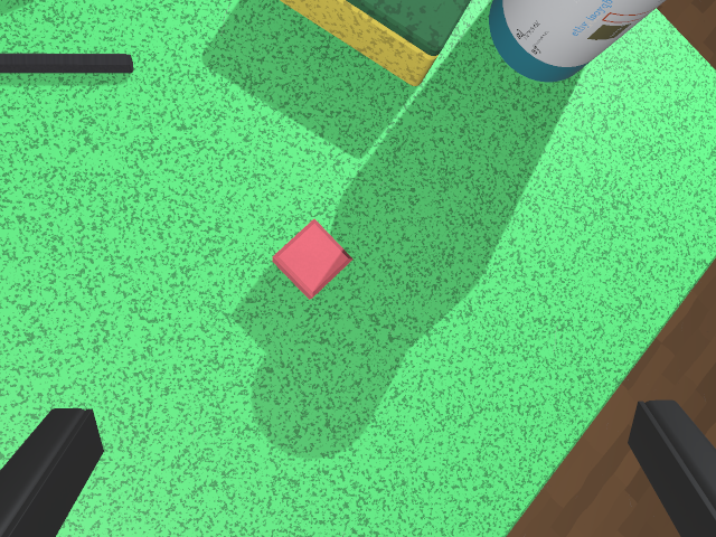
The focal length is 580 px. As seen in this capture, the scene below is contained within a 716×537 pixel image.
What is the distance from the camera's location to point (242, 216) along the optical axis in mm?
216

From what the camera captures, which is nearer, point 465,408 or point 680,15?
point 465,408

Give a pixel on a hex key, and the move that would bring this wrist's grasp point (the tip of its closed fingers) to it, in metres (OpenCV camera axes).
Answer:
(24, 63), offset (-0.115, -0.100, 0.091)

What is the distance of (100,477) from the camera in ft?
0.660

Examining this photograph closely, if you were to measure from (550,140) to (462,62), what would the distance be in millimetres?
49

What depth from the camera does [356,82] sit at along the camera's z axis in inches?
8.93

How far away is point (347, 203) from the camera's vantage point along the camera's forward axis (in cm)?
22.2

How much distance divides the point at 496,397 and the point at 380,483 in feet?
0.180

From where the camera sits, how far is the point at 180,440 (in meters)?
0.206

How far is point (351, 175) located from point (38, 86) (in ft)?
0.372

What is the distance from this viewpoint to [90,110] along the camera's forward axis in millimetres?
212

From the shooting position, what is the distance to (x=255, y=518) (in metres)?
0.207

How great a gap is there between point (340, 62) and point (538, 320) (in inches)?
5.06

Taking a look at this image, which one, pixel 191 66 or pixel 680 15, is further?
pixel 680 15

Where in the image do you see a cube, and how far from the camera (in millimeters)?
[311, 258], 198 millimeters

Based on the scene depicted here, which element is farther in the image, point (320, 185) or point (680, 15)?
point (680, 15)

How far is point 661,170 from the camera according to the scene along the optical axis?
24.3 cm

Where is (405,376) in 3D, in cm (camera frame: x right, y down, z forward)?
(1.8, 4.1, 21.9)

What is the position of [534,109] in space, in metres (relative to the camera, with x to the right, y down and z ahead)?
(0.073, -0.066, 0.237)
